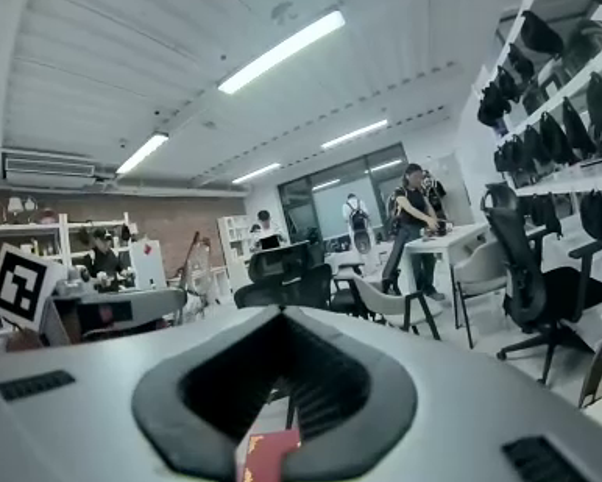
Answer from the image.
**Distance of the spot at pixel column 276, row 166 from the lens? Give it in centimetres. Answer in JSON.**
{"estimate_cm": 426.2}

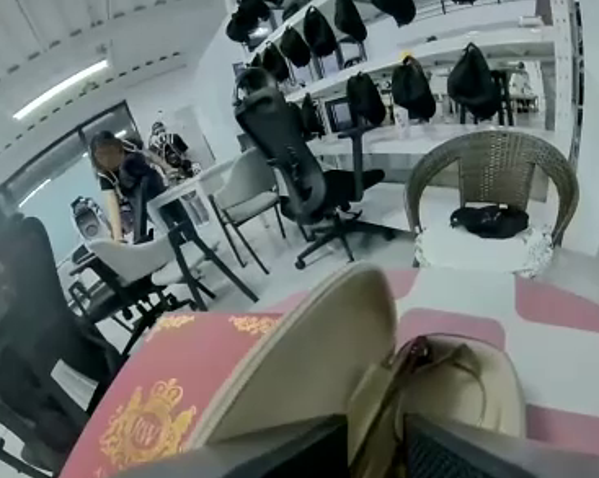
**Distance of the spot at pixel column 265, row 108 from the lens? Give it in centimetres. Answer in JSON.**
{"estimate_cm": 117.7}

